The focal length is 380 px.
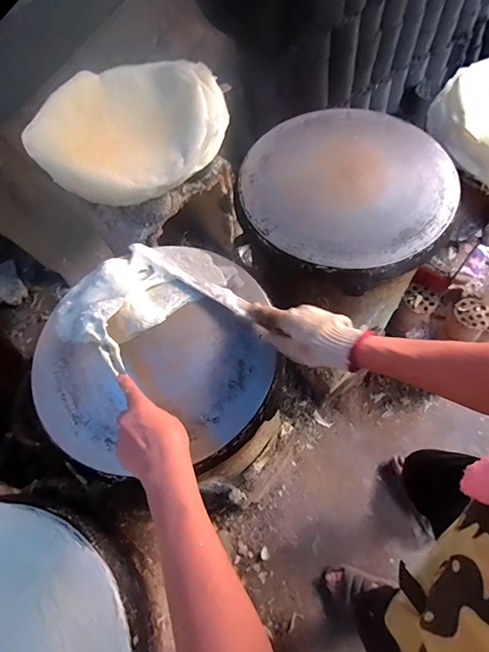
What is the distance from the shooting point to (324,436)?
1.277 meters

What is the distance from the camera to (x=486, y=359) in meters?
0.377

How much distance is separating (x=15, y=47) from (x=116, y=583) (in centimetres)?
165.8

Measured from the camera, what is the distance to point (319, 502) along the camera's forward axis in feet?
3.920

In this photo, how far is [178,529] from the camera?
0.341 meters

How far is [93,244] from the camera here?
1591 mm

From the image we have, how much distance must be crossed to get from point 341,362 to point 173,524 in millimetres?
254

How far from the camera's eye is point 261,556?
1143mm

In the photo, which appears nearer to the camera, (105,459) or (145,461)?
(145,461)

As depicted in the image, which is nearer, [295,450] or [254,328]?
[254,328]

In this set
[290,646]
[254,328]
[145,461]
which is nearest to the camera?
[145,461]

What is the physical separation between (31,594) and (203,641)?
0.298 m

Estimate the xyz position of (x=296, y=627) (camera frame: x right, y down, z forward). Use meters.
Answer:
(0.147, 0.845, 1.072)

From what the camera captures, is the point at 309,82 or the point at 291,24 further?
the point at 309,82

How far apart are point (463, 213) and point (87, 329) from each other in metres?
0.855

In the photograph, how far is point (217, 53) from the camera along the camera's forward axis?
145.9 cm

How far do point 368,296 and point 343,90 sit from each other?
1084 millimetres

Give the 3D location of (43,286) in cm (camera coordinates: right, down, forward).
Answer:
(-86.4, -16.9, 164.4)

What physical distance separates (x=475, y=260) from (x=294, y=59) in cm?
89.0

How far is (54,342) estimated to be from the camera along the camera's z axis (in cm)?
60.1

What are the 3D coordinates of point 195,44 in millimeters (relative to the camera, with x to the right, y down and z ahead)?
(-185, -1050, 1428)

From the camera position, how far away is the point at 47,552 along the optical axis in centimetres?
46.8

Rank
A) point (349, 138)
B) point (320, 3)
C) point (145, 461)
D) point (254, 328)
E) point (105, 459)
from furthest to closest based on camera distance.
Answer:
point (320, 3) > point (349, 138) > point (254, 328) > point (105, 459) > point (145, 461)
